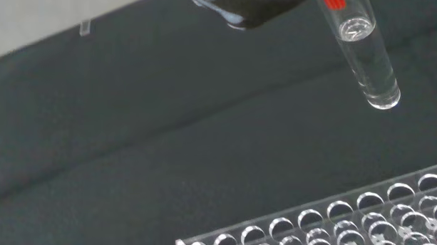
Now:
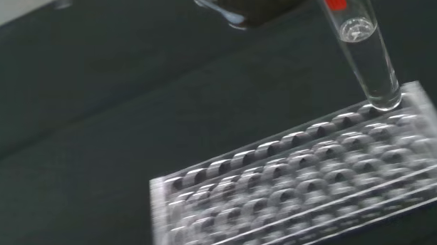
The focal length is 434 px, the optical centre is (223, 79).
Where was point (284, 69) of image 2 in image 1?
[323, 120]
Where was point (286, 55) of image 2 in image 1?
[326, 104]
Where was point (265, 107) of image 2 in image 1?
[301, 163]
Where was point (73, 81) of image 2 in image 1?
[90, 115]
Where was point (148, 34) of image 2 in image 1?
[173, 69]
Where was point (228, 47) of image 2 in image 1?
[260, 89]
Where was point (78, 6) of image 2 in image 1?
[101, 34]
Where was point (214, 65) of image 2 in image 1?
[244, 108]
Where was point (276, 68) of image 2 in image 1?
[313, 117]
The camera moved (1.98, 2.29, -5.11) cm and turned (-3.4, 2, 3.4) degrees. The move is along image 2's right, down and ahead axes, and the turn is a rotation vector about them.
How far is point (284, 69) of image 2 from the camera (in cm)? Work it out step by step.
In image 1: (323, 120)
Lens distortion: small
Corrected for the turn = (323, 120) rotated by (3.4, -2, -3.4) degrees = (308, 88)
Parallax in x = 308 - 284 = 24 px
Pixels from centre = 308 - 223 = 85 px
Depth = (focal length * move right - pixels from centre * move ahead) / parallax = (434 * 1.98 - 85 * (-5.11)) / 24 = (859.32 - (-434.35)) / 24 = 1293.67 / 24 = 53.9 cm
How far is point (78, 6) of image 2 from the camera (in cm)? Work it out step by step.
In image 1: (101, 34)
Lens distortion: small
Corrected for the turn = (101, 34) rotated by (3.4, -2, -3.4) degrees = (80, 15)
Parallax in y = 15 - 6 = 9 px, too small to triangulate
Estimated depth ~ 79.2 cm
